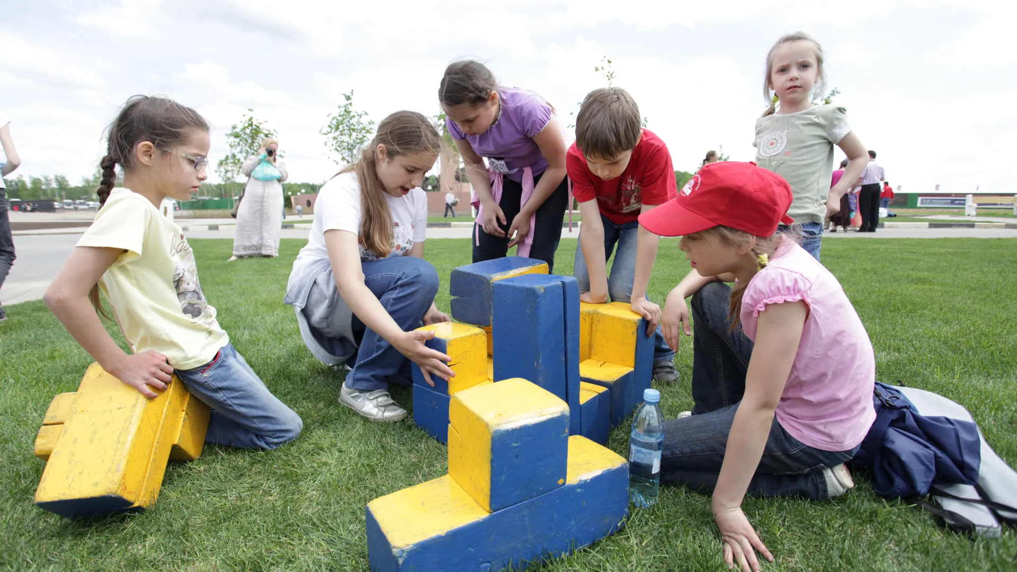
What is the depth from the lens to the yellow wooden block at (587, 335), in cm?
253.7
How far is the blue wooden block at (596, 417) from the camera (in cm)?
218.9
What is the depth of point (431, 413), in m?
2.295
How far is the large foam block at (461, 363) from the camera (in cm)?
214.6
